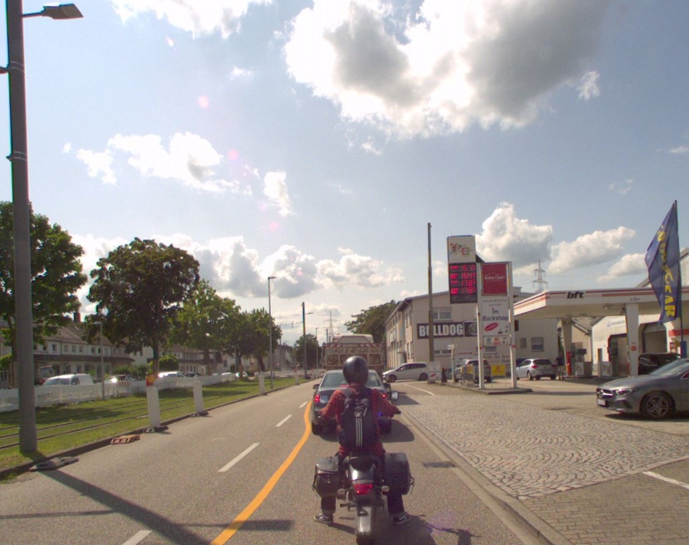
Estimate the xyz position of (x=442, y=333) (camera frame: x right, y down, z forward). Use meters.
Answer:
(9.09, 5.67, 49.31)

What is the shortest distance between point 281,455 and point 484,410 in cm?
821

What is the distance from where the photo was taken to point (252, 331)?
74399 millimetres

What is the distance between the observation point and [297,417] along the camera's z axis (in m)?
15.8

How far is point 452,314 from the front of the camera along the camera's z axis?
163ft

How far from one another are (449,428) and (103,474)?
7.47 meters

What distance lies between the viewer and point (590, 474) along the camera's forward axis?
652cm

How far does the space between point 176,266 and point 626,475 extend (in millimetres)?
37916

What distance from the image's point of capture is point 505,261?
26.0m

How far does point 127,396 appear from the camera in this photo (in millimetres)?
33927

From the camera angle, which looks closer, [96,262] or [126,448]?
[126,448]

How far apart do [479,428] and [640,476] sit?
5487mm

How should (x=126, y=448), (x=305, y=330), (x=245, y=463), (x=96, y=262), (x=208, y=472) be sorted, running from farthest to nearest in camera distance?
(x=305, y=330), (x=96, y=262), (x=126, y=448), (x=245, y=463), (x=208, y=472)

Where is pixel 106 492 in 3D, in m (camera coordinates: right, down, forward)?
(-3.11, 2.82, 6.61)

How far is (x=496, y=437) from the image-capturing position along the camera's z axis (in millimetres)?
10046

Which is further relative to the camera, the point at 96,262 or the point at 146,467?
the point at 96,262

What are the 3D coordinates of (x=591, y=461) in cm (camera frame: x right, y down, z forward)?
(355, 266, 729)

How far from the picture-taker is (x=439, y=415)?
48.3 ft

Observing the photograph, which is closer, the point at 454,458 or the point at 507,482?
the point at 507,482

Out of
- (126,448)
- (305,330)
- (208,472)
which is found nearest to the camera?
(208,472)

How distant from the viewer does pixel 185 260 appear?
44415 mm

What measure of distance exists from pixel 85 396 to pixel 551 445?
27.5 metres

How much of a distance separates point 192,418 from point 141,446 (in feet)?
20.7
